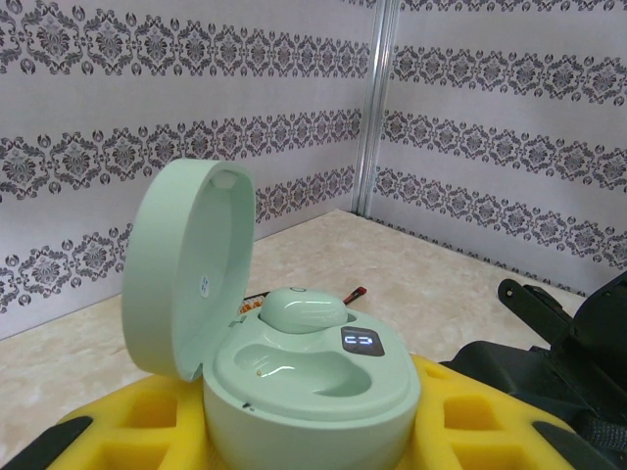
Say the depth of the open mint charging case at (309, 377).

Approximately 2.8 in

Say the depth of point (119, 58).

Approximately 18.5 in

Say the depth of point (597, 183).

Approximately 26.1 in

Say the depth of point (586, 421).

Approximately 7.1 in

Say the depth of point (517, 61).

Approximately 27.1 in

